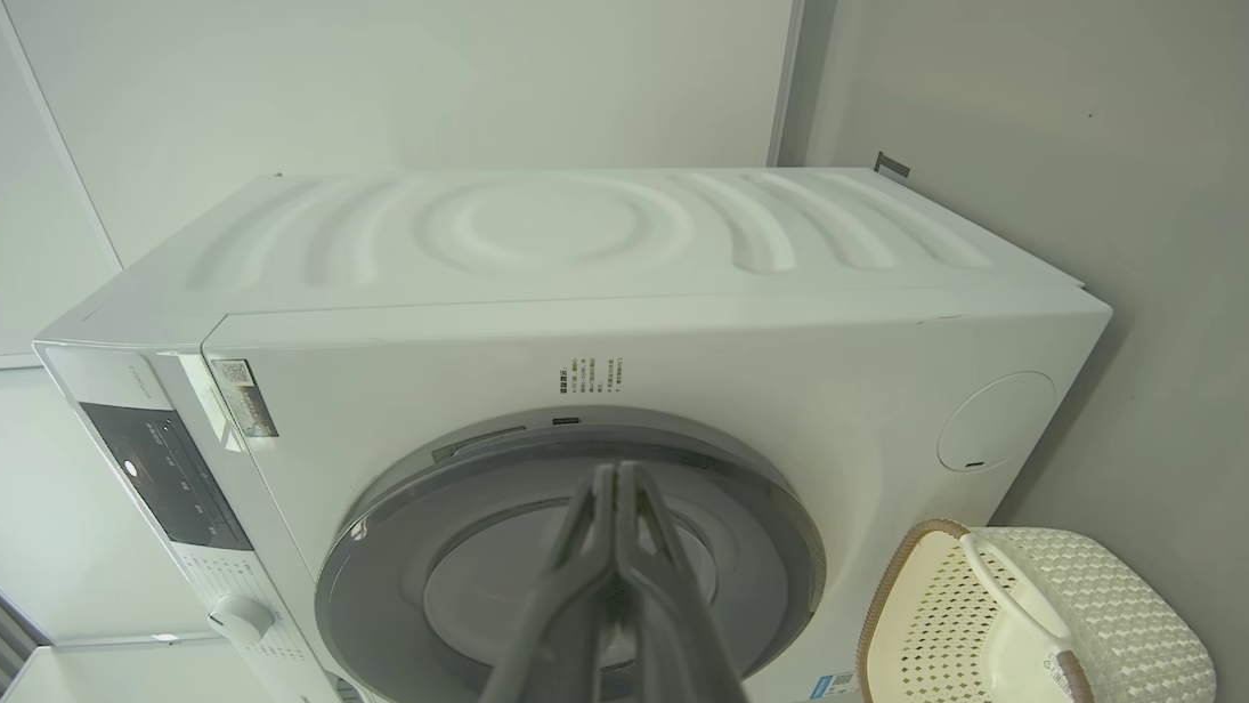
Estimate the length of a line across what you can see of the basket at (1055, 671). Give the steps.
Actual size ≈ 30.4 cm
Edges: (859, 671), (1213, 671)
Size in the image = 1213 - 859 = 354 px
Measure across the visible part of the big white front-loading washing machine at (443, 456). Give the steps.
Actual size ≈ 74.8 cm
Edges: (110, 465), (1035, 441)
Size in the image = √((1035 - 110)² + (465 - 441)²) = 925 px
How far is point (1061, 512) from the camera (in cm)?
50.2
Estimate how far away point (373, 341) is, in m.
0.367
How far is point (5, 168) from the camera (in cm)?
75.1
